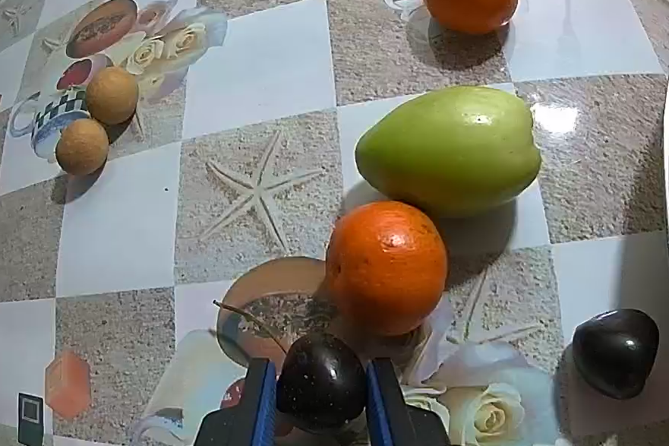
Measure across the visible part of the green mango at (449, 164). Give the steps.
Real span ≈ 3.7 cm
Edges: (433, 91), (461, 216)
Span in pixels = √((461 - 433)² + (216 - 91)²) = 128 px
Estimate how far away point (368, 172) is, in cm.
13.6
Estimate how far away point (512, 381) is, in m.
0.13
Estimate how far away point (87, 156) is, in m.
0.18
